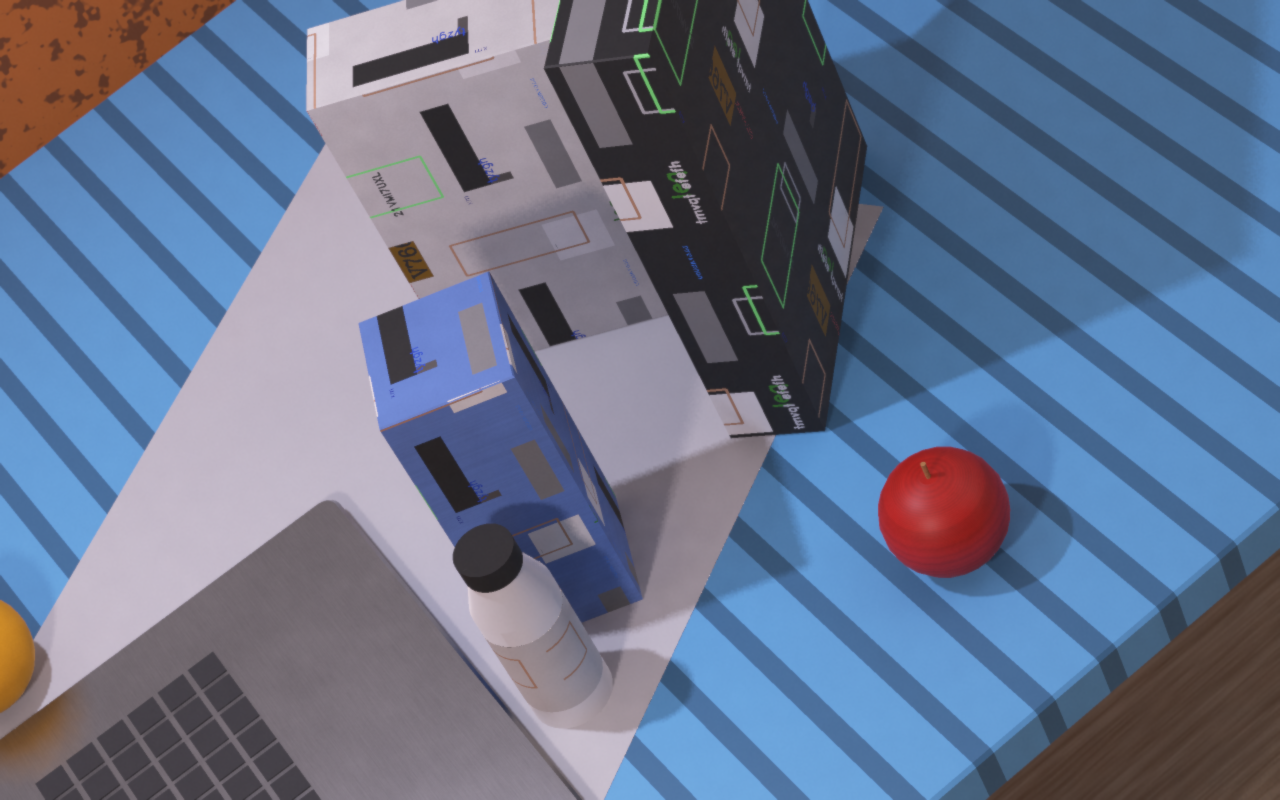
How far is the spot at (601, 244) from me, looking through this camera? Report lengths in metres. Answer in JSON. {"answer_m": 1.64}
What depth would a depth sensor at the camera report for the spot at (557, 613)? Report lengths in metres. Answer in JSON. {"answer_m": 1.49}
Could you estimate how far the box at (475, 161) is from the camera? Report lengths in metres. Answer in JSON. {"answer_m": 1.59}
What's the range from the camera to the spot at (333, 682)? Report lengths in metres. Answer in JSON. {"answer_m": 1.59}
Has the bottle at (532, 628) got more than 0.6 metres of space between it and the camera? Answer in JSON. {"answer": true}
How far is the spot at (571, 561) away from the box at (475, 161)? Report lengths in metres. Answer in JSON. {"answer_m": 0.21}
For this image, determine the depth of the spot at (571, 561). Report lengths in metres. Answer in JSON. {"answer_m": 1.54}
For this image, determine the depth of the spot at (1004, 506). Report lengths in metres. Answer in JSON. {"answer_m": 1.49}
